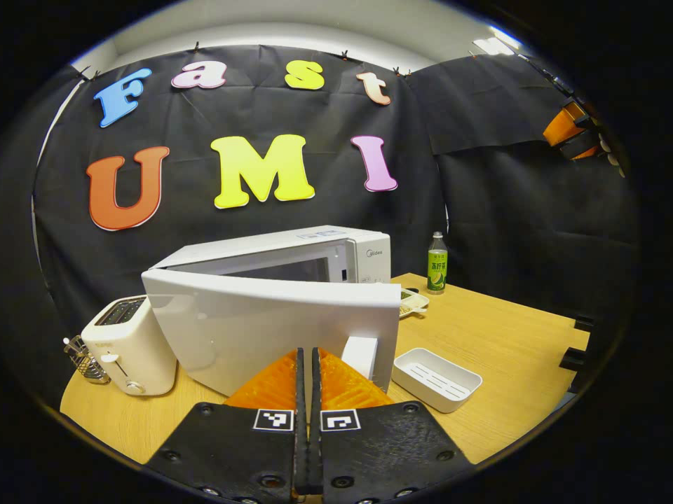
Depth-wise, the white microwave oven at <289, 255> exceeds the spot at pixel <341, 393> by 23.8 cm.
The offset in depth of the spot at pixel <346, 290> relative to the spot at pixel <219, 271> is -13.0 cm.
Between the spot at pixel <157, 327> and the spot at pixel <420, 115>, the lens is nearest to the spot at pixel <157, 327>.
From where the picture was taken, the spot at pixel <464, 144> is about 86.7 cm away.
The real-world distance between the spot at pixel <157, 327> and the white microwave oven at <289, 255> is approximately 29.0 cm.
